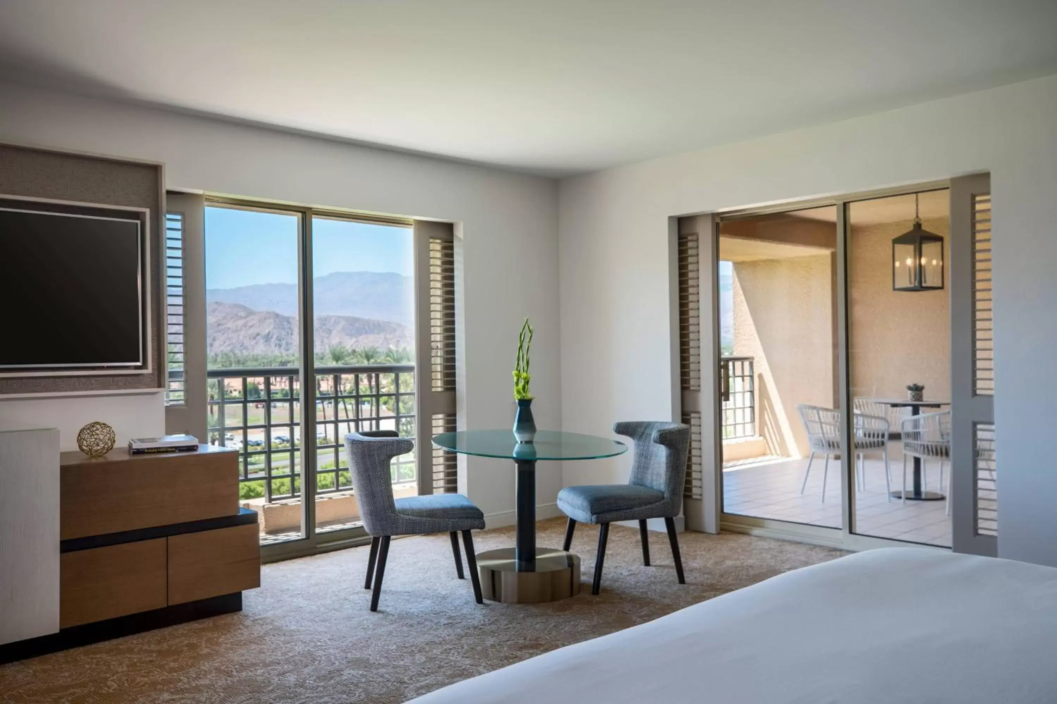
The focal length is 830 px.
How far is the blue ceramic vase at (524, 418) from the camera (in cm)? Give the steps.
Opposite edges: (520, 399), (526, 443)
Physical span ≈ 23.6 cm
Span in the image = √((526 - 520)² + (443 - 399)²) = 44 px
Depth = focal length × physical span / span in the image = 830 × 23.6 / 44 = 445.2 cm
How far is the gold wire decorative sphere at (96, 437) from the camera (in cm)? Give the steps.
Opposite edges: (76, 439), (116, 439)
Physical span ≈ 17.9 cm
Span in the image = 116 - 76 = 40 px
Depth = focal length × physical span / span in the image = 830 × 17.9 / 40 = 371.4 cm
